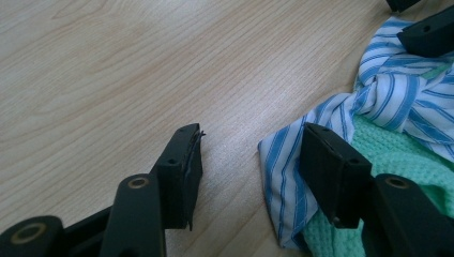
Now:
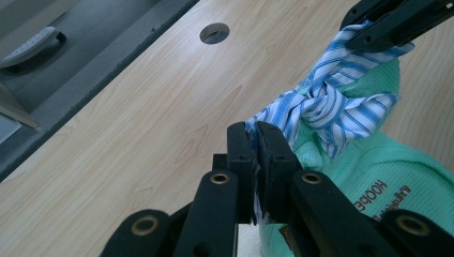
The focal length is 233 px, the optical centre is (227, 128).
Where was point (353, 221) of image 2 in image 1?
on the gripper
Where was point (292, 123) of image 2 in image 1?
moved
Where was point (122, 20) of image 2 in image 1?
out of view
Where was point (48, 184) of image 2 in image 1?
out of view
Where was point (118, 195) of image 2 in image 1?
out of view
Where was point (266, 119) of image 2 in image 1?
moved
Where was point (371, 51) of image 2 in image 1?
moved
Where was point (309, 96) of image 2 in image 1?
moved
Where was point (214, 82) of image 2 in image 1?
out of view
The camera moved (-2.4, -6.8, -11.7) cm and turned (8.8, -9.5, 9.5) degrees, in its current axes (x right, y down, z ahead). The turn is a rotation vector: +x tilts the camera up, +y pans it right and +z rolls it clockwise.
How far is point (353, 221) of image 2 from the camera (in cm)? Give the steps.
Match in image 1: it moves with the camera, so can't triangulate
Depth: about 5.3 cm
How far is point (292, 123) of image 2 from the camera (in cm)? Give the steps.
Match in image 1: it moved, so can't triangulate
Depth: about 9.7 cm
